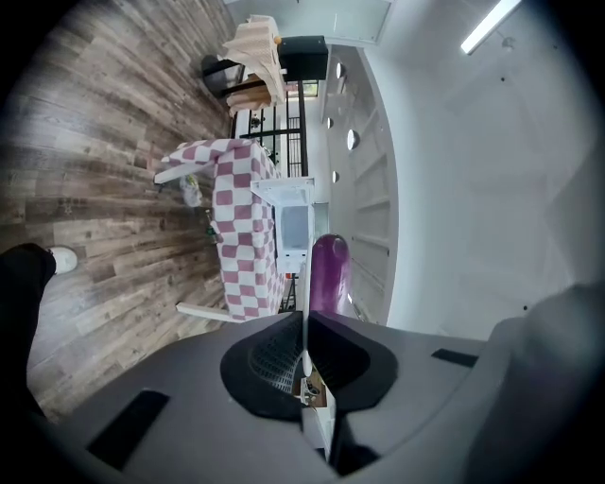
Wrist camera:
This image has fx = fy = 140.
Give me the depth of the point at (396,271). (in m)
about 1.744 m
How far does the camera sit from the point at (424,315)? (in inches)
about 72.0 in
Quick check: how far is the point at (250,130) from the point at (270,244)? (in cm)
about 180.1 cm
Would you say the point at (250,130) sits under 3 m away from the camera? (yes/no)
yes
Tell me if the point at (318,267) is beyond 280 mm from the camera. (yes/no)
no
